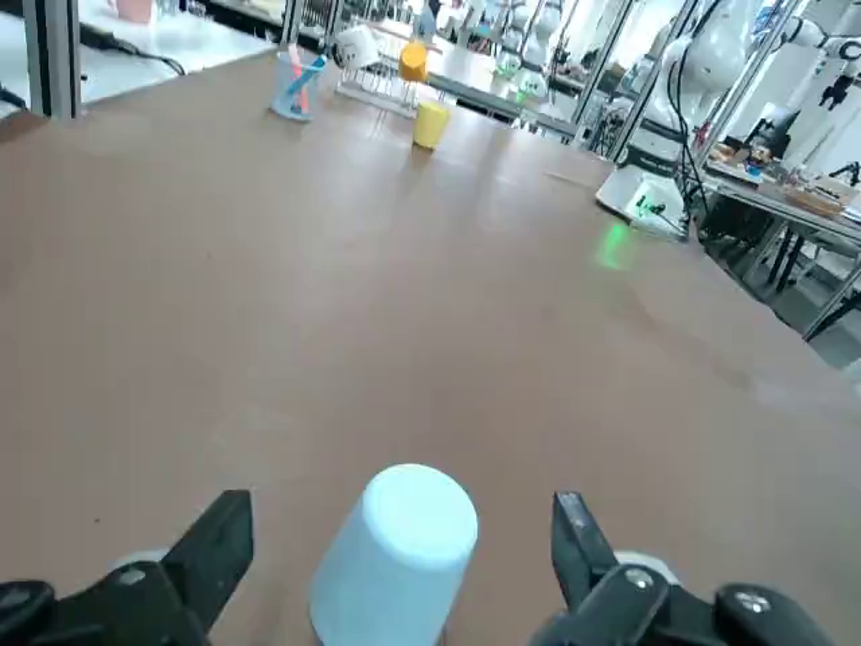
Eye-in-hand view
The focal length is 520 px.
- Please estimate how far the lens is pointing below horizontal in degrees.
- Approx. 30°.
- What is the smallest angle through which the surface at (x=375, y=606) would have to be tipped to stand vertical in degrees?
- Approx. 6°.
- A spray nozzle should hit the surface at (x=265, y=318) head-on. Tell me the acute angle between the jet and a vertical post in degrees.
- Approx. 0°.
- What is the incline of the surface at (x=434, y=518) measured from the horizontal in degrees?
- Approx. 1°.
